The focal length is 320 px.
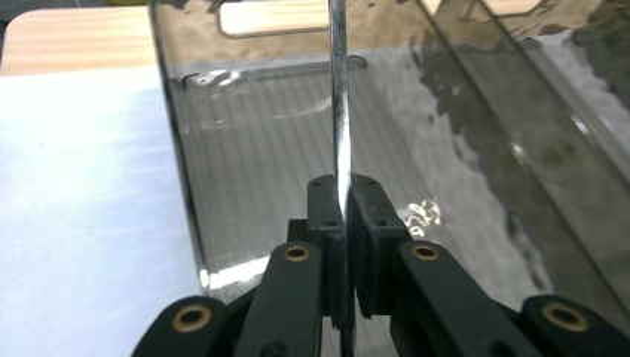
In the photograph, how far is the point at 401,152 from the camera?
23.4 cm

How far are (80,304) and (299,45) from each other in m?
0.21

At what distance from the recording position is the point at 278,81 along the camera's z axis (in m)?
0.25

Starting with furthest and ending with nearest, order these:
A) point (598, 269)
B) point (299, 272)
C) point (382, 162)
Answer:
point (382, 162)
point (598, 269)
point (299, 272)

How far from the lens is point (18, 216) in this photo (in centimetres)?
17.2

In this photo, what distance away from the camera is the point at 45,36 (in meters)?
0.23

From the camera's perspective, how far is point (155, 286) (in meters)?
0.17

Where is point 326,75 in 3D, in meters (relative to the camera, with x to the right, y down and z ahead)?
(0.009, -0.082, 0.256)

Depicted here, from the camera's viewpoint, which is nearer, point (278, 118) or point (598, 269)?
point (598, 269)

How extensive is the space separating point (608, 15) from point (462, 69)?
205 millimetres

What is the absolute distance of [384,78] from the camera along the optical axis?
0.814 ft

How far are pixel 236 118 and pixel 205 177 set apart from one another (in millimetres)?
50

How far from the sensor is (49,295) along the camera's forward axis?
0.518 ft

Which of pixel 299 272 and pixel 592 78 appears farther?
pixel 592 78

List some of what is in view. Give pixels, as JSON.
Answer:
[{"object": "chopstick", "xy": [339, 95]}]

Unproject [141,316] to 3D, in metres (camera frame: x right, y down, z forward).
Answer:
(-0.087, 0.069, 0.161)

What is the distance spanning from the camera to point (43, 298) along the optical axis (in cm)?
15.7

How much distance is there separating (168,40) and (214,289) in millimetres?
148
